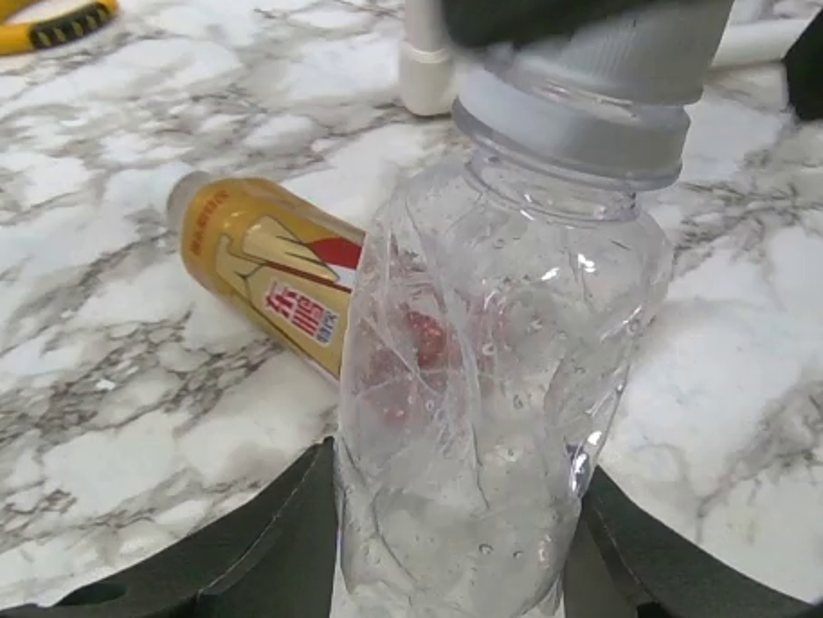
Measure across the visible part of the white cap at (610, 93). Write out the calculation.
True size: about 2.0 cm
Endpoints: (590, 28), (637, 183)
Size in pixels = sqrt((637 - 590)^2 + (183 - 28)^2) = 162 px
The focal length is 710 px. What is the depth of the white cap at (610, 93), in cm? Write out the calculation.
Distance from the camera = focal length * true size / size in pixels = 710 * 2.0 / 162 = 8.8 cm
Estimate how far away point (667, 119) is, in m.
0.088
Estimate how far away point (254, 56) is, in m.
0.457
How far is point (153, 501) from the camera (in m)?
0.315
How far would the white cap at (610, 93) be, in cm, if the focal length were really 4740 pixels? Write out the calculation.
Distance from the camera = focal length * true size / size in pixels = 4740 * 2.0 / 162 = 58.5 cm
